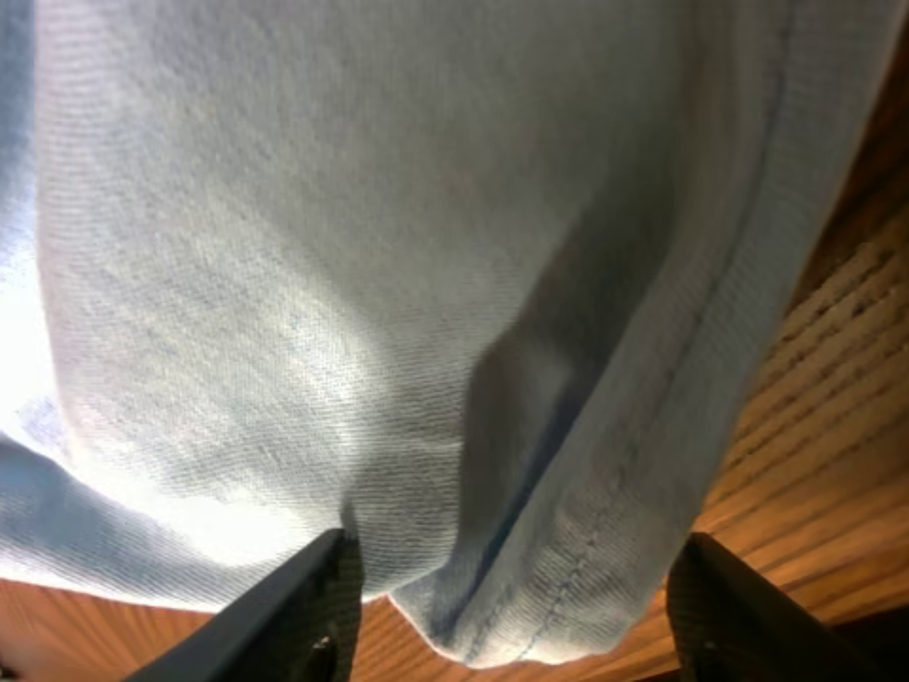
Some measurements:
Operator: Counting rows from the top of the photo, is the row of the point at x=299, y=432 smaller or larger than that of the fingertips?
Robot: smaller
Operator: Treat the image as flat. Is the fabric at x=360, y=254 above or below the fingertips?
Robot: above
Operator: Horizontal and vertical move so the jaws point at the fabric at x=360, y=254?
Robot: 1.9cm to the left, then 4.8cm up
